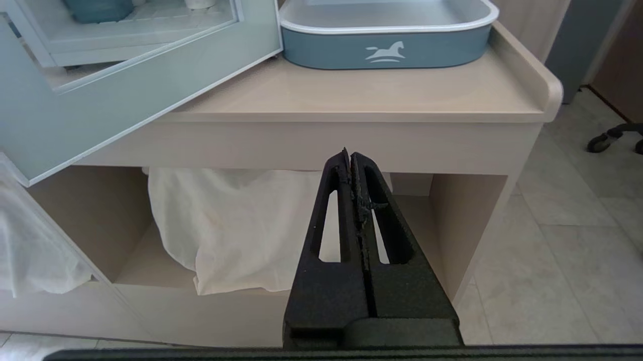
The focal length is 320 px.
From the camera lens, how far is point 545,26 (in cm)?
93.1

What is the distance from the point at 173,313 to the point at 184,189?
16.33 inches

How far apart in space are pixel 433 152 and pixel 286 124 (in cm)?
19.8

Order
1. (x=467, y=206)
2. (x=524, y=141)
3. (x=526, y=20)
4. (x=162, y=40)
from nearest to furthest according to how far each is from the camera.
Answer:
(x=524, y=141), (x=162, y=40), (x=467, y=206), (x=526, y=20)

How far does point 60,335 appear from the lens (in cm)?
109.1

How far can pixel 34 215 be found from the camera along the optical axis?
77.4 centimetres

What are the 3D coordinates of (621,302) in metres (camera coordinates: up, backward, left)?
(-0.416, -1.098, -1.012)

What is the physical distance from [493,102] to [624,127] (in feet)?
5.619

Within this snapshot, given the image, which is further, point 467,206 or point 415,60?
point 467,206

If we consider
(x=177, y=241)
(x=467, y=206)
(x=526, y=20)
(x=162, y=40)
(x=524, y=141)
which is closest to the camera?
(x=524, y=141)

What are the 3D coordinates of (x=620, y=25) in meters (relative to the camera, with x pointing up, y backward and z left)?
(0.858, -1.808, -1.652)

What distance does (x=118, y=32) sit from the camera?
51.1 centimetres

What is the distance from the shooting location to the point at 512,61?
0.452 m

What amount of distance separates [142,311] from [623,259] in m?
1.638

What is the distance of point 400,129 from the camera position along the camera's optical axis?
412 mm

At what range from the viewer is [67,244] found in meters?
0.692

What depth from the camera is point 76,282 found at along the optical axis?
80.3cm

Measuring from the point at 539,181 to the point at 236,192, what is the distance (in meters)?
1.405

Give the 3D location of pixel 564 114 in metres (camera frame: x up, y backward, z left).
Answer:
(0.360, -1.772, -1.320)

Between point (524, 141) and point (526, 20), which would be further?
point (526, 20)

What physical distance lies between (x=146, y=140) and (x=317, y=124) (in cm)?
24.8

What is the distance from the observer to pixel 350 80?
465 millimetres

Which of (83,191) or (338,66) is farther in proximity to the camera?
(83,191)
